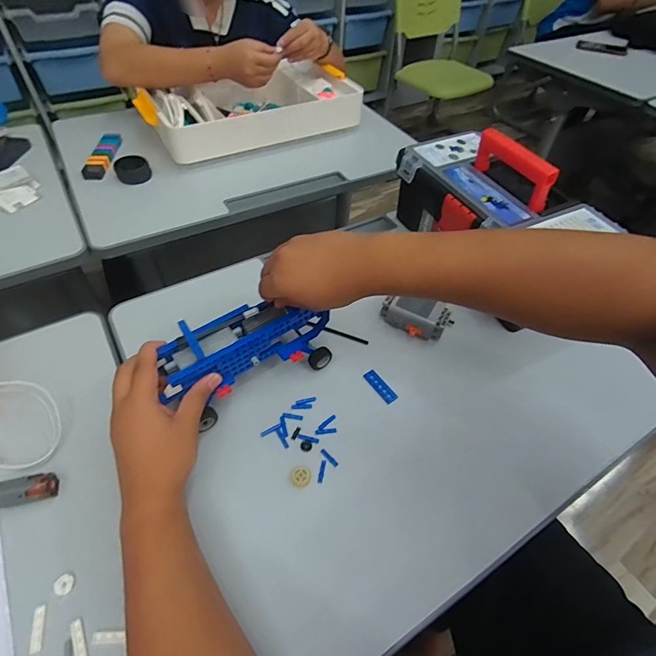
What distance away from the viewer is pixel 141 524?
317 millimetres

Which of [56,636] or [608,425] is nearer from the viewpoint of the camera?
[56,636]

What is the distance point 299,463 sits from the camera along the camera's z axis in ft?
1.40

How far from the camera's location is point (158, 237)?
0.69 m

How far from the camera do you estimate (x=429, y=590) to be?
373 millimetres

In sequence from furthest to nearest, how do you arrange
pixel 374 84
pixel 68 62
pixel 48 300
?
pixel 374 84, pixel 68 62, pixel 48 300

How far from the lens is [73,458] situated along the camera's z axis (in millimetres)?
421

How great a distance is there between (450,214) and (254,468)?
1.374ft

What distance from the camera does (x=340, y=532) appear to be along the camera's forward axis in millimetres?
397

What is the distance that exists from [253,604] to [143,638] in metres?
0.09

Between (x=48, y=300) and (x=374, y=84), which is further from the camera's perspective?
(x=374, y=84)

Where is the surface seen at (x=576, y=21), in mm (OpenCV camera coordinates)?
(1164, -1437, 1898)

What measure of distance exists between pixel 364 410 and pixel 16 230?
0.64 meters

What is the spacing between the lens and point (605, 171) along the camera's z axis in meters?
1.40

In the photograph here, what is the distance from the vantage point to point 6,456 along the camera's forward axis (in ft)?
1.39

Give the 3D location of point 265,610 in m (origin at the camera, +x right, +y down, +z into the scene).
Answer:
(-0.053, 0.240, 0.344)

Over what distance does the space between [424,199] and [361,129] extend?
1.413ft

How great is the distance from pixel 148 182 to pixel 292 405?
1.831 feet

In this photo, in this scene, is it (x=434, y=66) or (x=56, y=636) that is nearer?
(x=56, y=636)

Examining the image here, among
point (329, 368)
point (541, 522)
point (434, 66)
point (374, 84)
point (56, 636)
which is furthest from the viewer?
point (374, 84)

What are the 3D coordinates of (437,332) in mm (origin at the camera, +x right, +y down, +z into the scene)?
(146, 7, 538)

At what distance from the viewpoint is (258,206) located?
0.74 m

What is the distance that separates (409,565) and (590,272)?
0.30 meters
